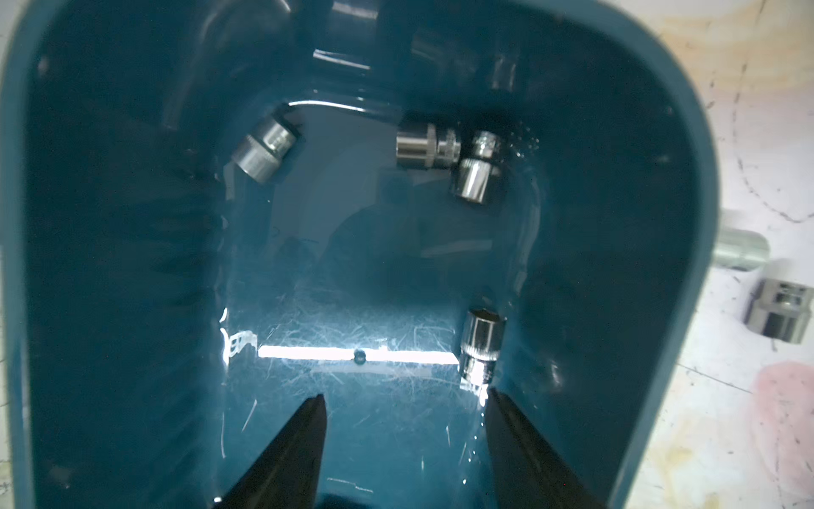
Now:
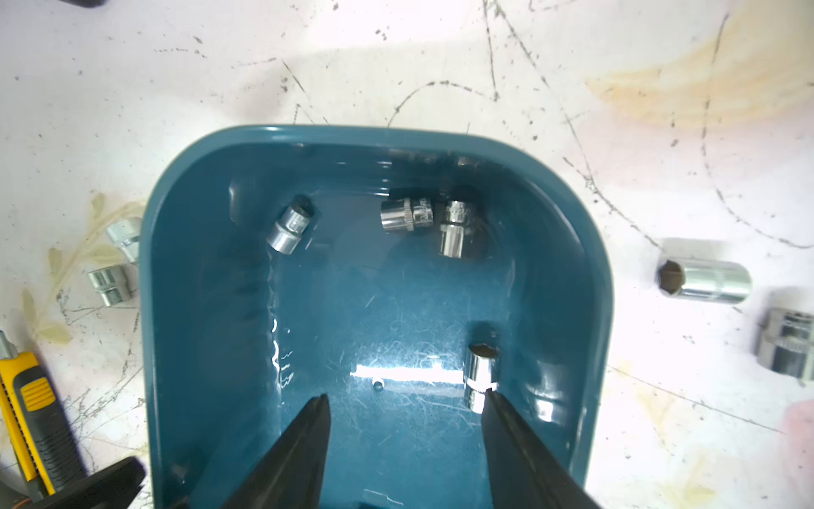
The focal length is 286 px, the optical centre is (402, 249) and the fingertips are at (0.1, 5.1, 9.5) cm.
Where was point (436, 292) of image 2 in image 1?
[438, 245]
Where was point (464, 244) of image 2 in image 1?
[488, 186]
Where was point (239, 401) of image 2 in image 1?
[166, 376]
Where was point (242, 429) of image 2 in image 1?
[170, 413]
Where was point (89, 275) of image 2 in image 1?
out of view
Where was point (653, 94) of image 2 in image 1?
[699, 48]
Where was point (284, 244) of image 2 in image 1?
[257, 166]
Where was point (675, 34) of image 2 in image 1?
out of view
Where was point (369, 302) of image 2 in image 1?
[356, 254]
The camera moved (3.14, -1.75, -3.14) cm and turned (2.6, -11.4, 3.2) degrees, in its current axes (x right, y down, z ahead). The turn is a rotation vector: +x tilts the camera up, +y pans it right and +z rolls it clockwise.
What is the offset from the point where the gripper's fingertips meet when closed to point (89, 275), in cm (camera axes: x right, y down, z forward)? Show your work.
Match in image 1: out of view, so can't triangulate
Depth ≈ 18.0 cm
Right of the camera = (x − centre x) × depth ÷ focal length = (89 − 402) × 18.0 ÷ 286 = -19.7 cm
Down from the camera = (y − centre y) × depth ÷ focal length = (275 − 249) × 18.0 ÷ 286 = 1.6 cm
Offset = (right, down, depth) − fingertips = (-19.7, 1.6, 18.0) − (0.1, 5.1, 9.5) = (-19.8, -3.5, 8.5) cm
Would the fingertips close on that exact spot? no
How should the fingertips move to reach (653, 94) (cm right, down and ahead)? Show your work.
Match in image 1: (699, 48)
Lens distortion: small
Without the rotation = (699, 48) rotated by (-2.6, 11.4, -3.2) degrees = (818, -6)
Parallax in x = 818 − 653 = 165 px
Pixels from centre = 818 − 402 = 416 px
Depth = (focal length × move right − pixels from centre × move ahead) ÷ parallax = (286 × 3.14 − 416 × (-3.14)) ÷ 165 = (898.04 − (-1306.24)) ÷ 165 = 2204.28 ÷ 165 = 13.4 cm
Right of the camera ≈ 11.8 cm
Down from the camera ≈ -6.8 cm
Offset = (right, down, depth) − fingertips = (11.8, -6.8, 13.4) − (0.1, 5.1, 9.5) = (11.7, -11.9, 3.9) cm
Would the fingertips close on that exact spot? no
